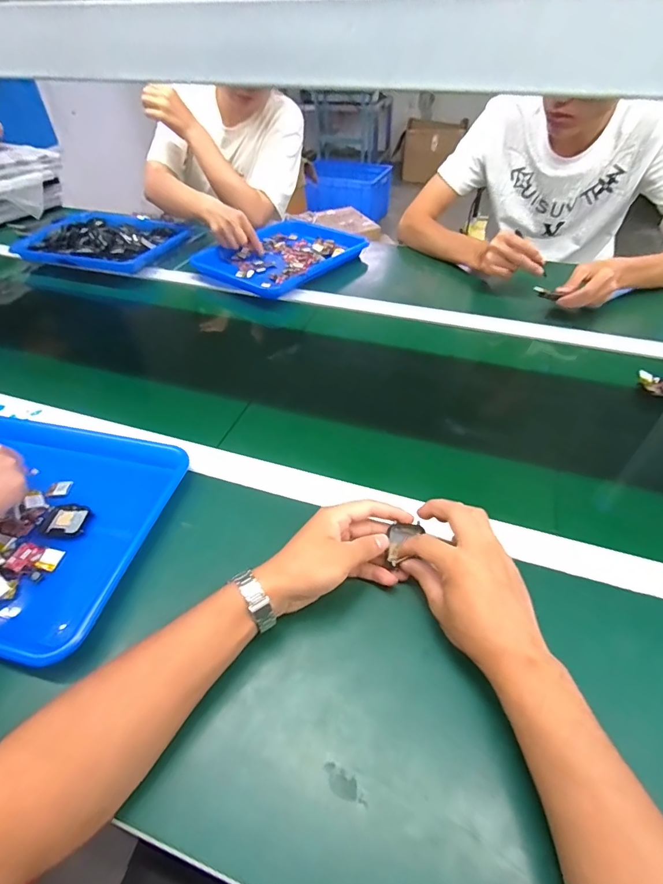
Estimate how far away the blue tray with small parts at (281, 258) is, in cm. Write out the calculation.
Edge pixels: (189, 265), (368, 242)
Real size ≈ 37.9 cm
Size in pixels = sqrt((368 - 189)^2 + (265 - 242)^2) = 180 px
Focal length ≈ 430 px
Distance from the camera = focal length * real size / size in pixels = 430 * 37.9 / 180 = 90.5 cm
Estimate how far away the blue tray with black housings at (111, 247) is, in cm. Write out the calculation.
Edge pixels: (11, 250), (190, 229)
Real size ≈ 39.4 cm
Size in pixels = sqrt((190 - 11)^2 + (250 - 229)^2) = 180 px
Distance from the camera = focal length * real size / size in pixels = 430 * 39.4 / 180 = 94.1 cm
